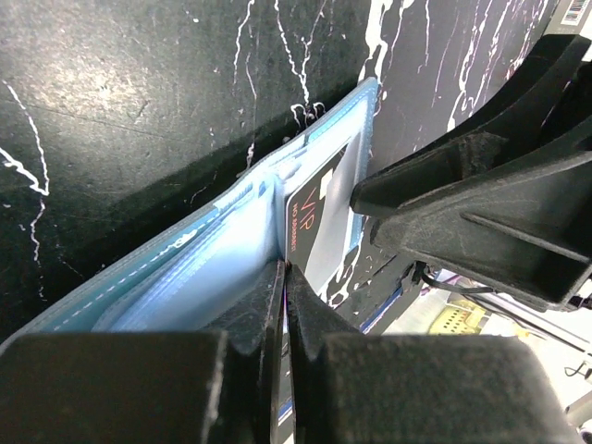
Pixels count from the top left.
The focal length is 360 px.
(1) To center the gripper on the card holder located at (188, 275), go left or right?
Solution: The answer is left.
